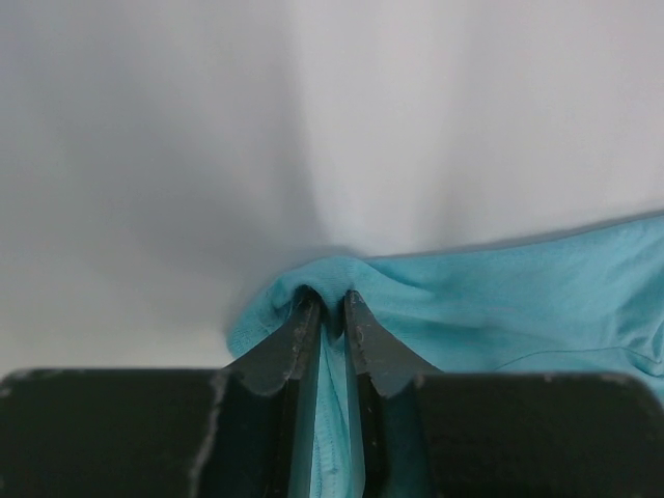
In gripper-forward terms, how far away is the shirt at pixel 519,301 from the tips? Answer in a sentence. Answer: In the gripper's forward direction, the gap from the tips to the shirt at pixel 519,301 measures 1.8 cm.
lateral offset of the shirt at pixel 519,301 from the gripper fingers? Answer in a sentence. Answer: The horizontal offset in the image from the tool tip to the shirt at pixel 519,301 is 8.9 cm right.
